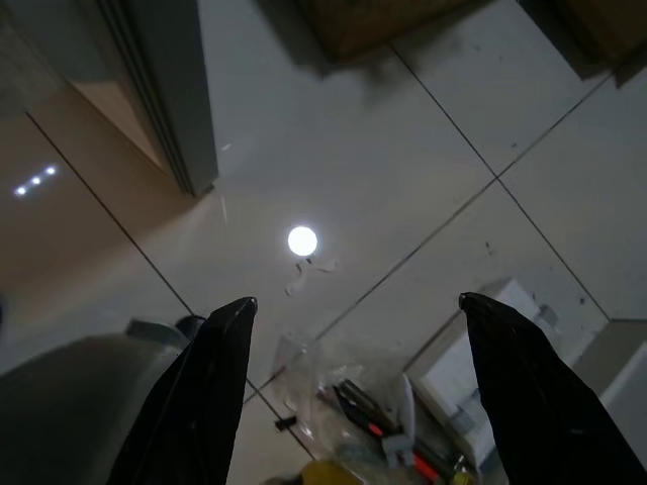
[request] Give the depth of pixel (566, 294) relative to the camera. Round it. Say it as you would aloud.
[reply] twenty-nine inches
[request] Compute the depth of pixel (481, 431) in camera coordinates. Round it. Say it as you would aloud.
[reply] twenty-one inches
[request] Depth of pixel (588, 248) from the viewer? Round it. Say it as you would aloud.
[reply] thirty inches
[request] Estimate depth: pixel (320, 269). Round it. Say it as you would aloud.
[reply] twenty-six inches
